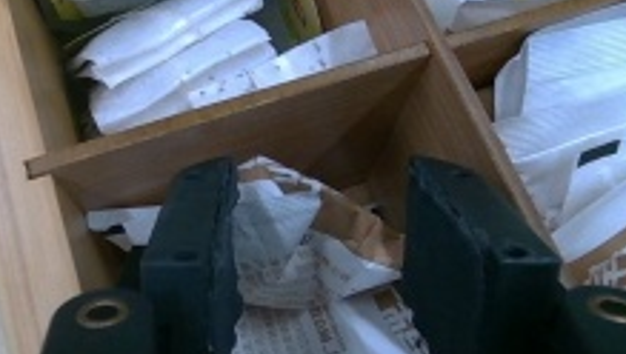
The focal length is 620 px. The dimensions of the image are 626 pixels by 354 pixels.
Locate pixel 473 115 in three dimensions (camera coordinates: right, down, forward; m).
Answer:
(0.026, -0.010, 0.102)

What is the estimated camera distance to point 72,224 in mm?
99

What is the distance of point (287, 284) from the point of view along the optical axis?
122 millimetres

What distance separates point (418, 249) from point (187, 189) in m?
0.035

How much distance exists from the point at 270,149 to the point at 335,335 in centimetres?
3.9

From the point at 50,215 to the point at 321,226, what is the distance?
0.167ft

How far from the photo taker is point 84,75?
0.130 metres

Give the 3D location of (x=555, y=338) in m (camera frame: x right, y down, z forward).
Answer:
(0.026, 0.018, 0.070)

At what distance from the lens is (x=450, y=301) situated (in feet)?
0.263

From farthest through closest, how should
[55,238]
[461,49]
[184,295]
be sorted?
[461,49] → [55,238] → [184,295]

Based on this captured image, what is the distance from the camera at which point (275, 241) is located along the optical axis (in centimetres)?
9.6

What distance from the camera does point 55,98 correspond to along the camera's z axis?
4.59 inches

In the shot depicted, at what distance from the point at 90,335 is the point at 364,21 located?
3.55 inches

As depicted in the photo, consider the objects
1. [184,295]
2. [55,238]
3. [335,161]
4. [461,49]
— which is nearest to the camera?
[184,295]

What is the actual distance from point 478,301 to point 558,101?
0.199 feet

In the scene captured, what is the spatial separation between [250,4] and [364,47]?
27 mm

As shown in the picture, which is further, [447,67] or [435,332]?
[447,67]

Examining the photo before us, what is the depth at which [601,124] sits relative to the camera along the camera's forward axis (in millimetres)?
120

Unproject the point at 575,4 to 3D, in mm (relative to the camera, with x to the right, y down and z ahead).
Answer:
(48, -32, 116)

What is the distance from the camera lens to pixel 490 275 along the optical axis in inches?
2.76

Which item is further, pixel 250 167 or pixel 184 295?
pixel 250 167

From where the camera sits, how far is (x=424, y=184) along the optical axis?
9.0 cm

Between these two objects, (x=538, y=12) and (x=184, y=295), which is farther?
(x=538, y=12)
